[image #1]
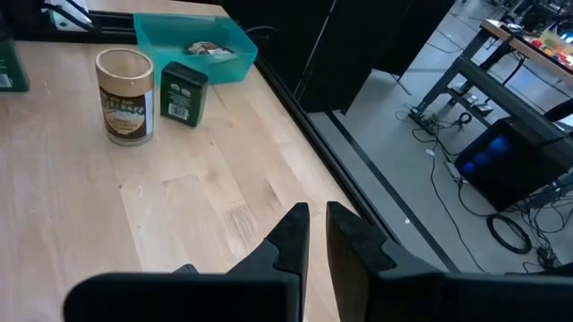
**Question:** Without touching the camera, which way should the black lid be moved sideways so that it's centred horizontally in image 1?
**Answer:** Right

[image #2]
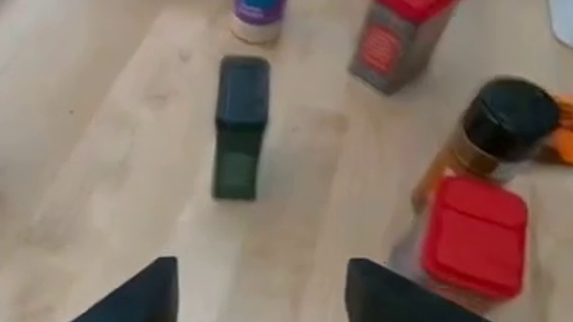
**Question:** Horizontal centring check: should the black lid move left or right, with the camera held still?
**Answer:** Left

